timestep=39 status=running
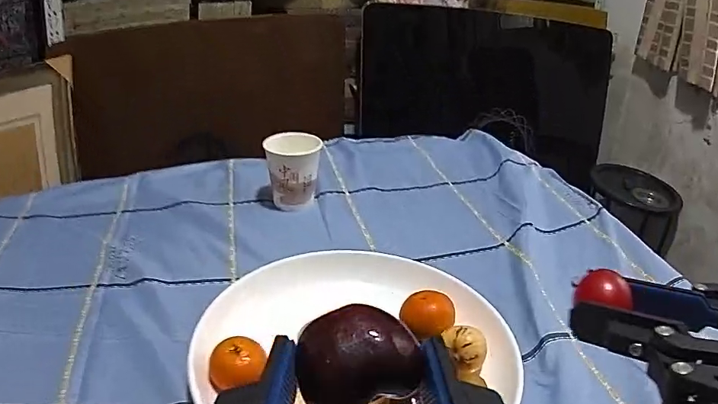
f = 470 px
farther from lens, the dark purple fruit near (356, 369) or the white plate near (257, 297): white plate
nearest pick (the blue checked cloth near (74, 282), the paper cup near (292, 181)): blue checked cloth
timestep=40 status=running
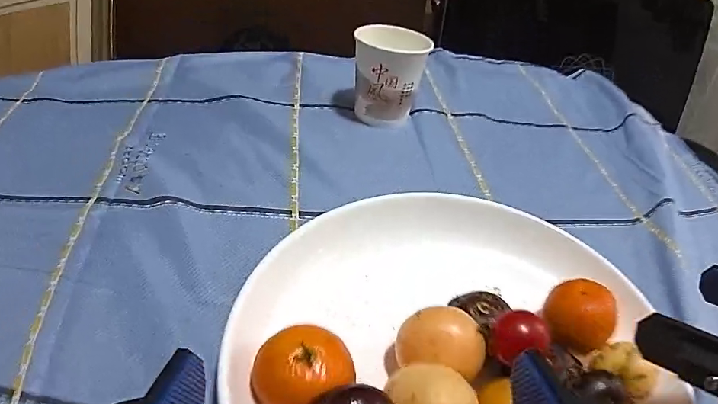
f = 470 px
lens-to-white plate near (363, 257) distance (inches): 11.0
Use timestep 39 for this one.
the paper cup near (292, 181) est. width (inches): 2.5
